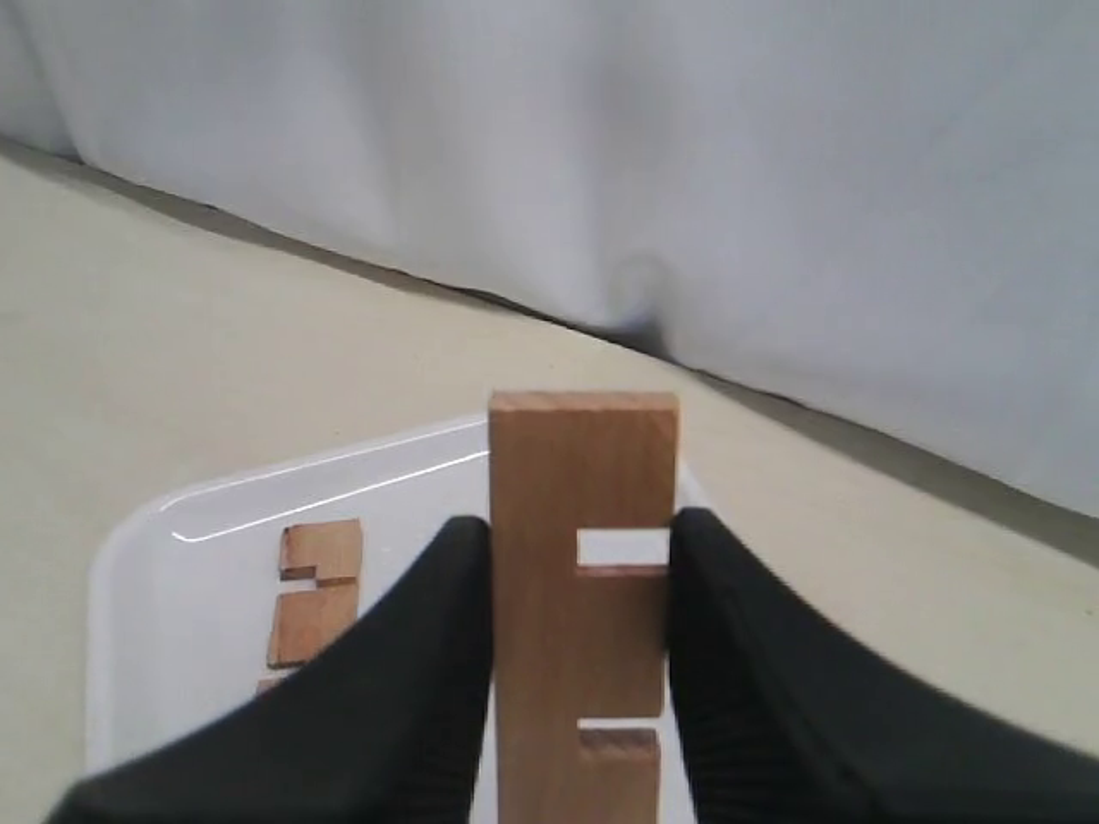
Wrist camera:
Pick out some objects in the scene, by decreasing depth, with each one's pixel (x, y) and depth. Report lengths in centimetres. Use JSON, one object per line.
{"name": "white curtain", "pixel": [883, 215], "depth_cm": 27.5}
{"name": "white plastic tray", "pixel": [184, 593], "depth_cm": 27.3}

